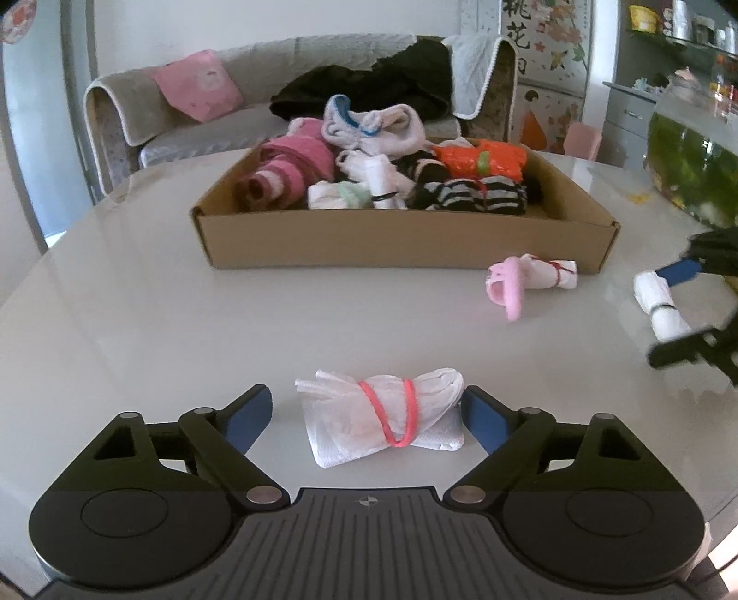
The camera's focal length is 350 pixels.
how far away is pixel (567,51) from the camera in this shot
98.1 cm

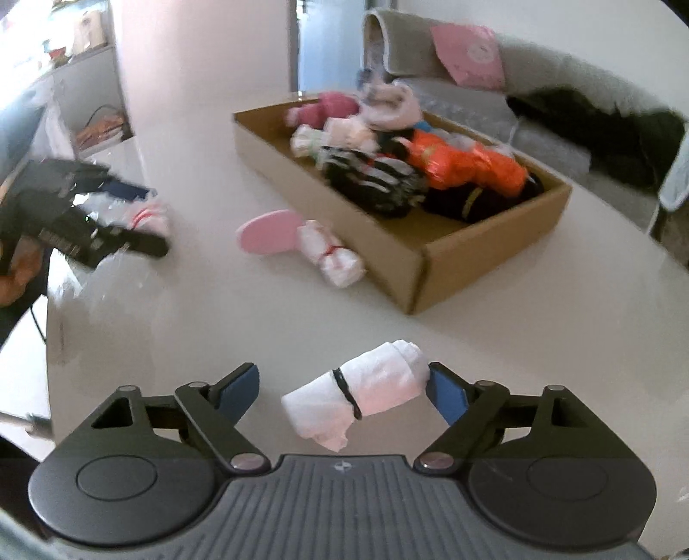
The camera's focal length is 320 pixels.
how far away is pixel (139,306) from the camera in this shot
18.6 cm

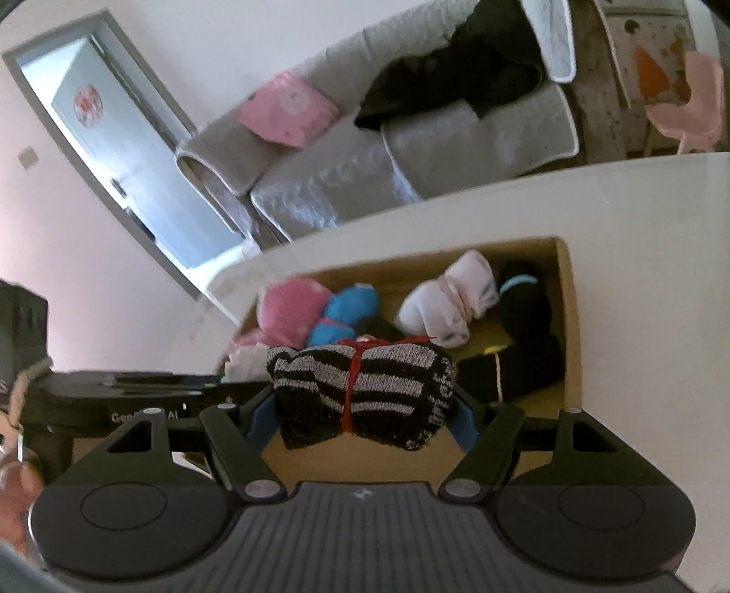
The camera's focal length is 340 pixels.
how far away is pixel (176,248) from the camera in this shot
231.1 cm

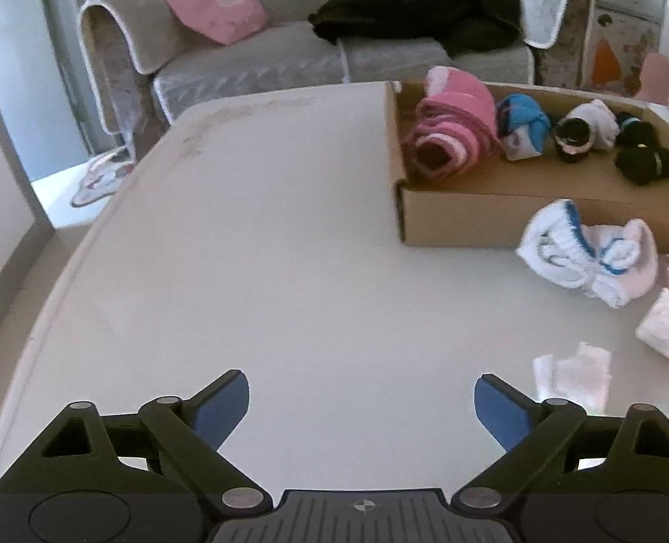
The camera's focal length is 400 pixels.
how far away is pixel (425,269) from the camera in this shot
25.8 cm

